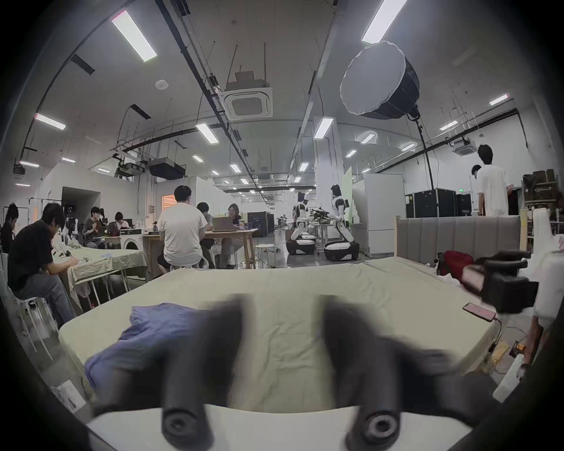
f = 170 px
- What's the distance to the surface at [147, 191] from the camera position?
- 5.70 metres
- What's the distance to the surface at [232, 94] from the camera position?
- 2.40 metres
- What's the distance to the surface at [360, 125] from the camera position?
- 5.99 metres
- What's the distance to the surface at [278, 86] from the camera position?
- 3.95 metres
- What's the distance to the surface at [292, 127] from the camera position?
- 6.31 metres
